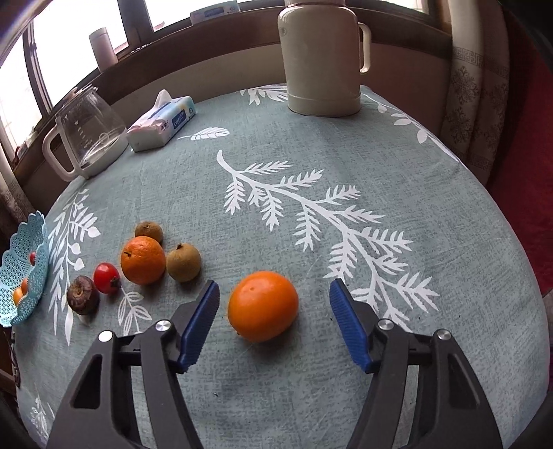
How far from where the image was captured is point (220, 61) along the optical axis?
41.6 cm

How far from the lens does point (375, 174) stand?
0.189 meters

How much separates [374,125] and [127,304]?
35.5 centimetres

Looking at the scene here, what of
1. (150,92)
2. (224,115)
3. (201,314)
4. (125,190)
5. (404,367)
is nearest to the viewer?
(404,367)

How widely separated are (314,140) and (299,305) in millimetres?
190

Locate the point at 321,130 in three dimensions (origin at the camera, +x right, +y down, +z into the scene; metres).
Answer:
(0.060, -0.125, 0.249)

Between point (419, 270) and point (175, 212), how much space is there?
221 mm

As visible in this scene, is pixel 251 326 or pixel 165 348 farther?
pixel 251 326

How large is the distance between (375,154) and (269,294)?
192mm

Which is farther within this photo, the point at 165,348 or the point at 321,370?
the point at 321,370

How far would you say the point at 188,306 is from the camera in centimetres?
8.6

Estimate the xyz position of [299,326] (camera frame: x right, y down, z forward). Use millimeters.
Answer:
(15, 60, 119)

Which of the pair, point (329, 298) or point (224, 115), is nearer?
point (329, 298)

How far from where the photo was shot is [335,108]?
27.5 centimetres

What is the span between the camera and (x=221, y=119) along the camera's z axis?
0.328m

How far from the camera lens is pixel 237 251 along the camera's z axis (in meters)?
0.161

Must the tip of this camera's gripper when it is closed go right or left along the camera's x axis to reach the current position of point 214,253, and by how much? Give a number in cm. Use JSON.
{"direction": "left", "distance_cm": 4.9}

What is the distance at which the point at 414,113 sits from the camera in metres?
0.568

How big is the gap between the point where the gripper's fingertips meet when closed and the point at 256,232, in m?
0.053

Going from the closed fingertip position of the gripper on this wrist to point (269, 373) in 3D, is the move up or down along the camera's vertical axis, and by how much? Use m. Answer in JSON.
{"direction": "down", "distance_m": 0.049}

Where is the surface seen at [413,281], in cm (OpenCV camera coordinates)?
(9.5, 3.7, 12.1)

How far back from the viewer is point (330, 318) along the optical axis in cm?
12.0

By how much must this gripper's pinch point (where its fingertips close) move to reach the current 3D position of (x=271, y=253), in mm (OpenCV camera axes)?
(-4, -18, 25)

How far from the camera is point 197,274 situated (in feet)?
0.505

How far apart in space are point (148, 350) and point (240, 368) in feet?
0.233

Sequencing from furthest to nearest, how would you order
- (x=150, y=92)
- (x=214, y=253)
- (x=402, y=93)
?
1. (x=402, y=93)
2. (x=150, y=92)
3. (x=214, y=253)

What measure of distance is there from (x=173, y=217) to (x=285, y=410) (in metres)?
0.190
